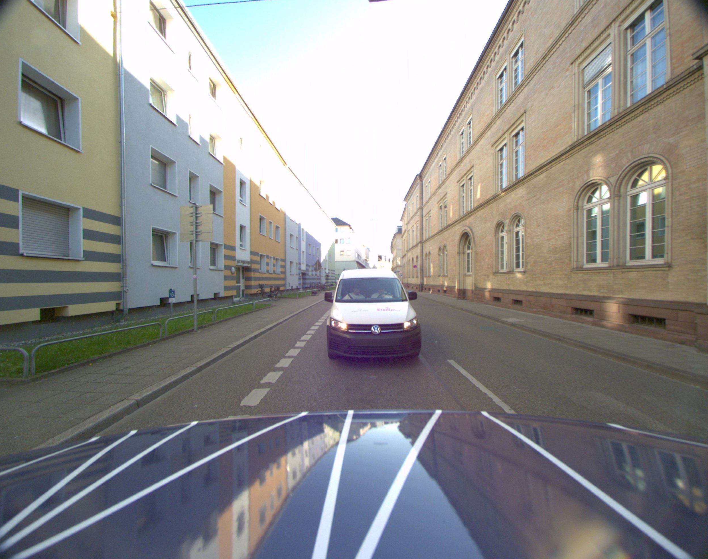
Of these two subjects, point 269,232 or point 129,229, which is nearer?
point 129,229

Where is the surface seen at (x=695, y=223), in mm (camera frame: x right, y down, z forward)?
(7270, -1186, 5607)

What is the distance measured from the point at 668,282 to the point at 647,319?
0.98m

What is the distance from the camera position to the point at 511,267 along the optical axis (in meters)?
12.7

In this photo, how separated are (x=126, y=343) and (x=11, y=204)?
3529 mm

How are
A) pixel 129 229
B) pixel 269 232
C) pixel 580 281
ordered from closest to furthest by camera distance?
1. pixel 129 229
2. pixel 580 281
3. pixel 269 232

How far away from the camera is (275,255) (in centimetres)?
2137

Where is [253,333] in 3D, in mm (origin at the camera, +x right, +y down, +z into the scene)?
(-3027, 1622, 7771)

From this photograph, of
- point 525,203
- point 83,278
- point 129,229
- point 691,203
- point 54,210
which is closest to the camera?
point 691,203

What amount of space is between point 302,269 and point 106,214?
72.9ft

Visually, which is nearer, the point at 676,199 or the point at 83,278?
the point at 676,199

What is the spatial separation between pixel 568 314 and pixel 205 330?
11878mm

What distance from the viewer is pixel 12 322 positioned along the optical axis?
525cm

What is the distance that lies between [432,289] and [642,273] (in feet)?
67.1

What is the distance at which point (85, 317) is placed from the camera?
6701mm

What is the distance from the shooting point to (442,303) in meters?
17.4

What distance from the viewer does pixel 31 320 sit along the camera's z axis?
5.55 meters

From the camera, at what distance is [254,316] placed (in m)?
10.9

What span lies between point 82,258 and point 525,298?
15.2m

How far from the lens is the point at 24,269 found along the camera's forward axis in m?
5.47

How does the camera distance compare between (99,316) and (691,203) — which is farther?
(99,316)

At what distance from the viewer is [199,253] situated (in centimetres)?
1149

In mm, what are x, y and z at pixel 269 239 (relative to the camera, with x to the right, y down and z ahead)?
(-6532, -3101, 20089)
